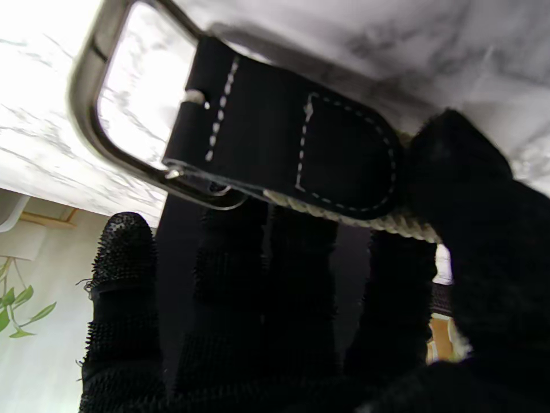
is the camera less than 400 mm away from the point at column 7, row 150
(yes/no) Yes
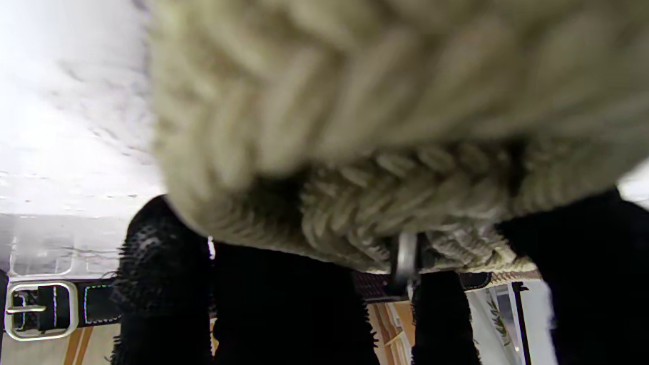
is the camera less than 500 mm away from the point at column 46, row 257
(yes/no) Yes
